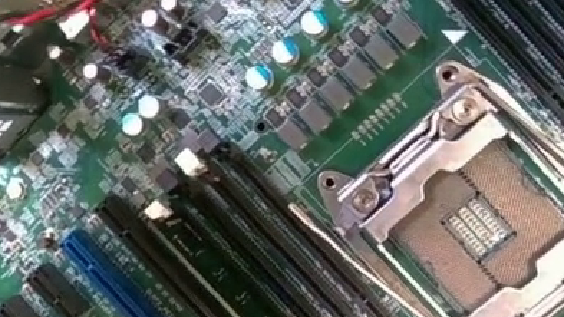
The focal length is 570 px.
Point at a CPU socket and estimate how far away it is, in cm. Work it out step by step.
Position in the image: (477, 218)
Opposite edges: (413, 302), (555, 145)
Apparent size = sqrt((555 - 413)^2 + (302 - 145)^2) = 212 px
Physical size ≈ 7.3 cm
Depth = focal length * physical size / apparent size = 570 * 7.3 / 212 = 19.6 cm
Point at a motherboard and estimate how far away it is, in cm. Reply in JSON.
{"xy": [391, 134], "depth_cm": 20.1}
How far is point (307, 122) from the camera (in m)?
0.198
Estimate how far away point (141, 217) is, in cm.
21.8
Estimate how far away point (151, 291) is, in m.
0.223
